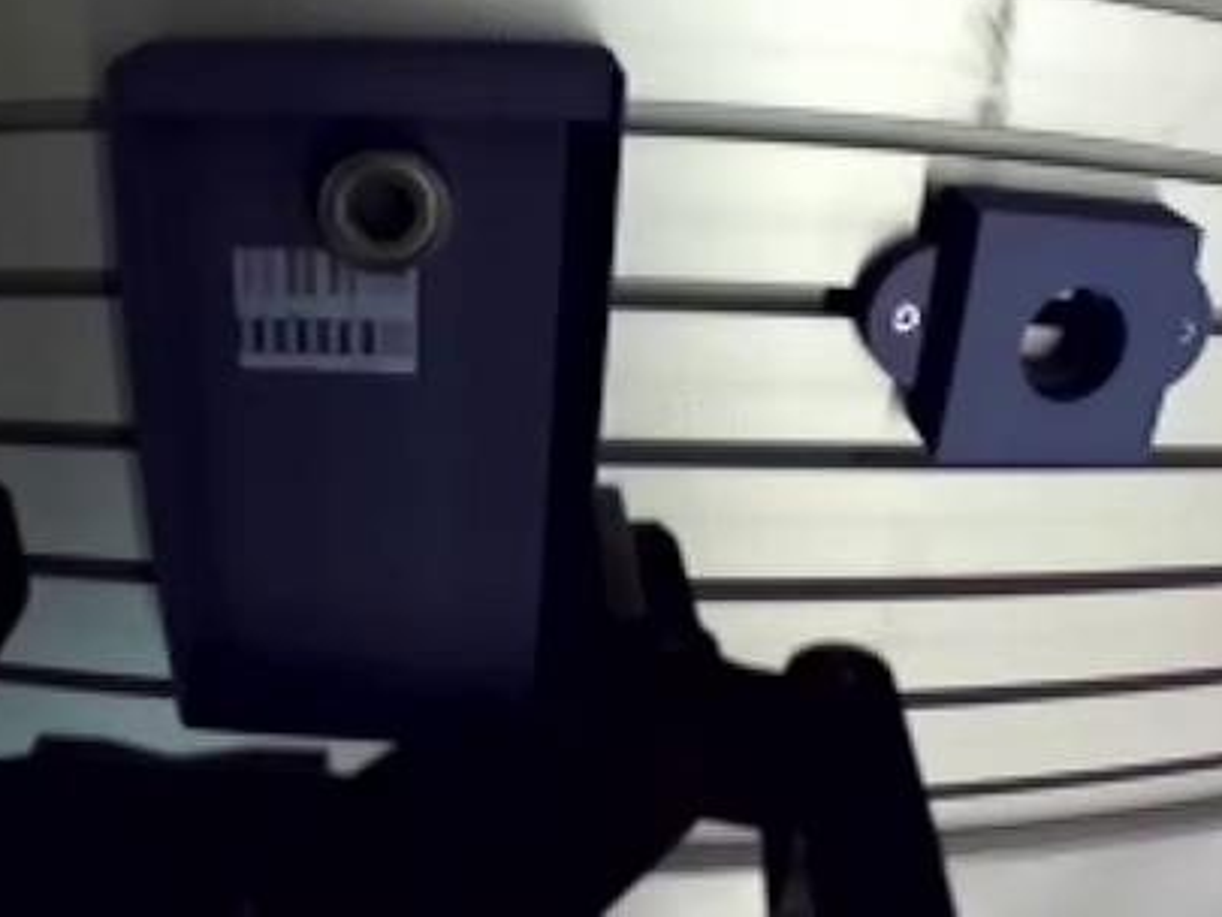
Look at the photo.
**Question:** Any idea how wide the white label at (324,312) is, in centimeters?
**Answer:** 3.4 cm

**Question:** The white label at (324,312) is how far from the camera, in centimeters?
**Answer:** 31.4 cm

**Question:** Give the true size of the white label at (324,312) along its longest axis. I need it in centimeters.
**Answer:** 4.9 cm

